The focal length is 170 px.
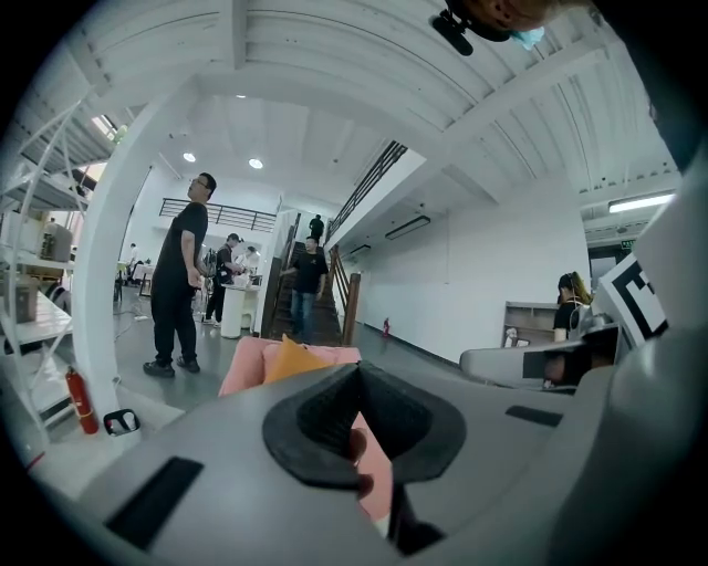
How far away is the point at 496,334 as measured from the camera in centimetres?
169.7

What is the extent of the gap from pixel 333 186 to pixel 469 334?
6837 millimetres

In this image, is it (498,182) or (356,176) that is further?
(356,176)

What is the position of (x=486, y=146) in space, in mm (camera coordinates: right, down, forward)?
(1436, -1482, 1244)

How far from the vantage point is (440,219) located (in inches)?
112.97

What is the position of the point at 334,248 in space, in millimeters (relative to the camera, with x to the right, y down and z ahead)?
(-604, -987, 4887)

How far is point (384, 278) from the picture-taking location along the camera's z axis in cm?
452.8

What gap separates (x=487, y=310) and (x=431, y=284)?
3.769 ft

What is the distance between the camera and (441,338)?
250.9 cm

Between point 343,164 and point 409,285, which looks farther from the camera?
point 343,164

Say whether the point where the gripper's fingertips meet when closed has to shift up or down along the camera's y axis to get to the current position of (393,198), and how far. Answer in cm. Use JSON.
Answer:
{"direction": "up", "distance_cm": 128.9}

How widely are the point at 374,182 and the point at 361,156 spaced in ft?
9.253

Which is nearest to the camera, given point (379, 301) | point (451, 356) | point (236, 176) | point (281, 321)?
point (451, 356)

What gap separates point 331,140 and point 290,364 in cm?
603.6

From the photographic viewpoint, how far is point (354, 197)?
4314 millimetres

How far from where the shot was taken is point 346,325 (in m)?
2.850

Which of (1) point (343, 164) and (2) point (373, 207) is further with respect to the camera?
(1) point (343, 164)

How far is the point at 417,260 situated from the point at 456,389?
358.5 centimetres

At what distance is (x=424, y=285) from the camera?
122.16 inches

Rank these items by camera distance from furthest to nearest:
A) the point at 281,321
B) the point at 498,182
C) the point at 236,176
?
the point at 236,176, the point at 281,321, the point at 498,182

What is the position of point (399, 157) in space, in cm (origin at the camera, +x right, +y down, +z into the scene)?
(68.1, -188.5, 215.9)

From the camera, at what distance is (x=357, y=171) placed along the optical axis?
566.9 cm

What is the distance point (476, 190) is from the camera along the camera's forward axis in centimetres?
196.6

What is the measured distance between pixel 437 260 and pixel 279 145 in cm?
588.7

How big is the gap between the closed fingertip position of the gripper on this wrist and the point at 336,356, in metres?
0.845

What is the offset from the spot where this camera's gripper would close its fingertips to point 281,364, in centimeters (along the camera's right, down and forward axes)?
(-29.9, 27.7, 48.4)

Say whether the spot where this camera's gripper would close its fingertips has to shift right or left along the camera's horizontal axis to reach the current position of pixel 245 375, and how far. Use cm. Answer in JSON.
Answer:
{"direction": "left", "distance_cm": 48.6}
